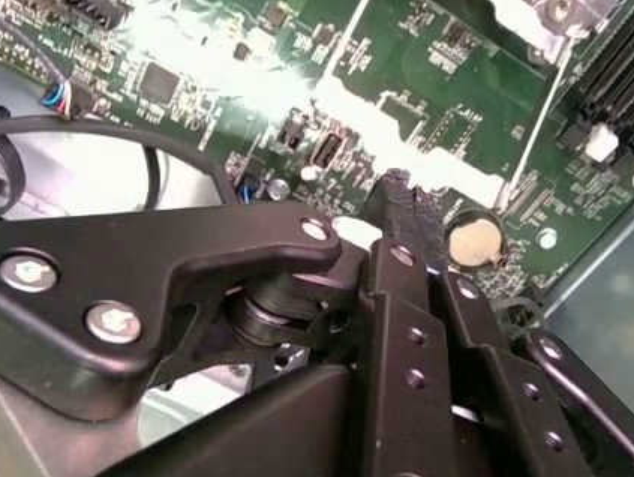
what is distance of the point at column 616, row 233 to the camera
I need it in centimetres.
21.0cm.
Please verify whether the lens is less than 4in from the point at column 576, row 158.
No.
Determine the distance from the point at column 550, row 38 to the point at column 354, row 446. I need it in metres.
0.147m.
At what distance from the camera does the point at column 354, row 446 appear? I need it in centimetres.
7.0cm.
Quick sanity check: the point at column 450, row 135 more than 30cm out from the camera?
No.
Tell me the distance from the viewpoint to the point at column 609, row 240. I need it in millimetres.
211mm.
